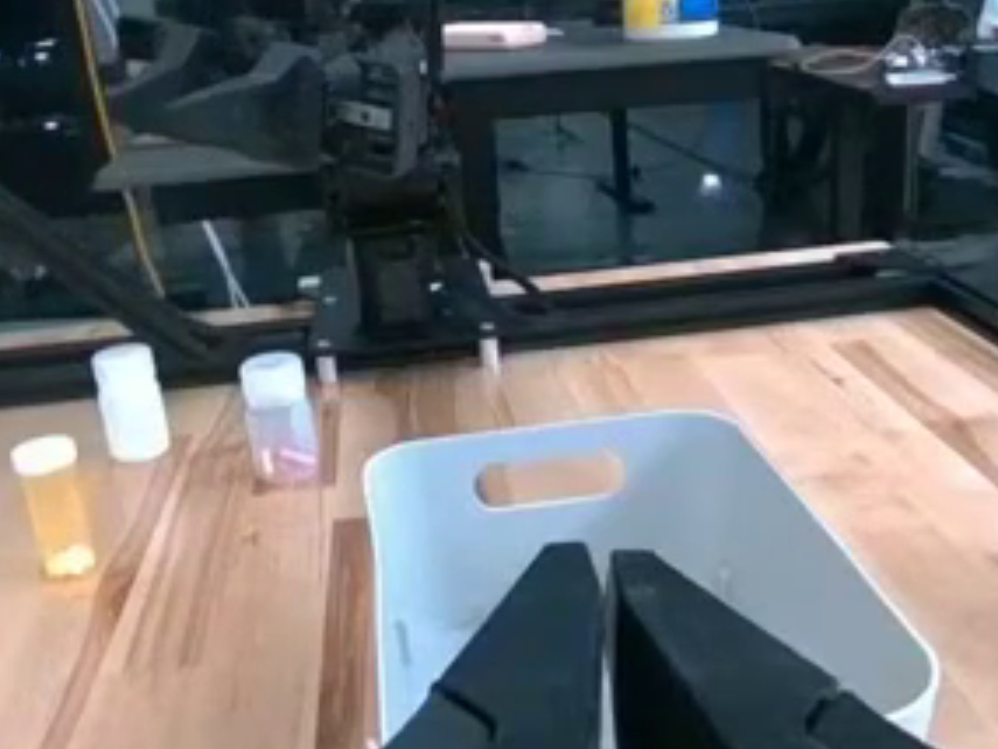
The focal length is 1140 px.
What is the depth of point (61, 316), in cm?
84.3
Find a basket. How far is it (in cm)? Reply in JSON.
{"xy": [702, 509], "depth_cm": 43.7}
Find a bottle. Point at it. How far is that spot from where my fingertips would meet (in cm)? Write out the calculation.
Where the fingertips would meet: pixel (615, 588), depth ≈ 10.9 cm
Bottle: pixel (271, 376), depth ≈ 60.2 cm
Ahead = object depth − fingertip depth = 60.2 − 10.9 = 49.3 cm
Right of the fingertips ≈ -13.4 cm
Down from the fingertips ≈ -2.8 cm
Distance = √(ahead² + right² + down²) = √(49.3² + (-13.4)² + (-2.8)²) = 51.2 cm
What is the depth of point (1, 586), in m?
0.53
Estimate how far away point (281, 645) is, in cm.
46.2
